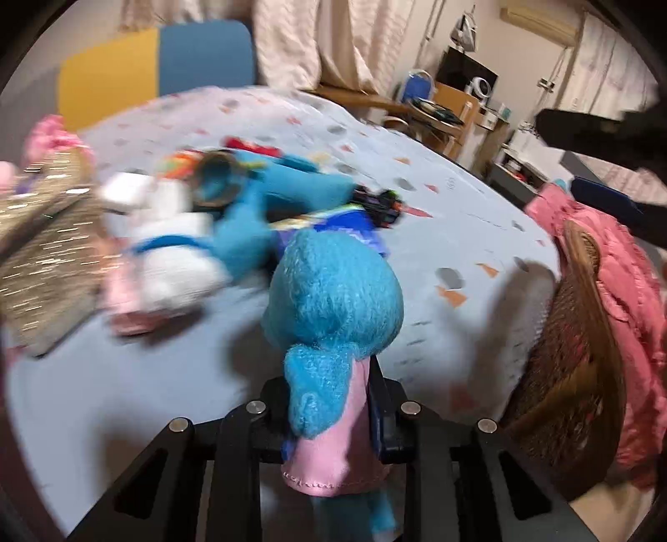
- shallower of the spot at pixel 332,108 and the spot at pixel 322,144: the spot at pixel 322,144
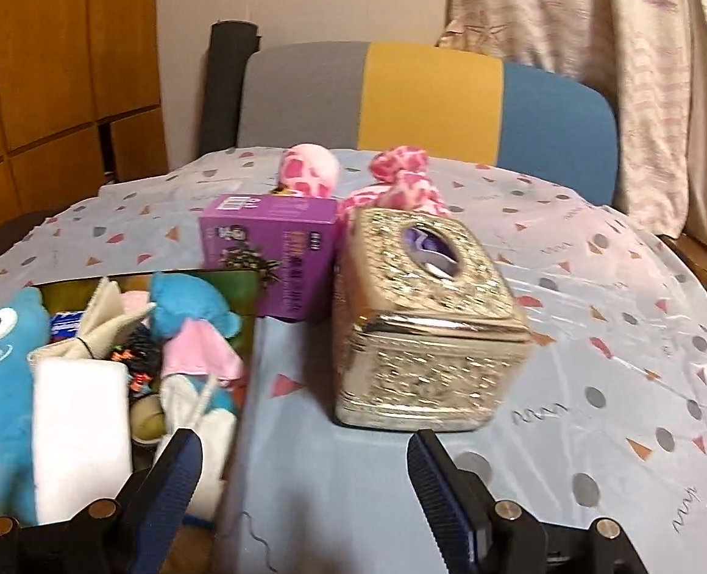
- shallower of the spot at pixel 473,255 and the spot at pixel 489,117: the spot at pixel 473,255
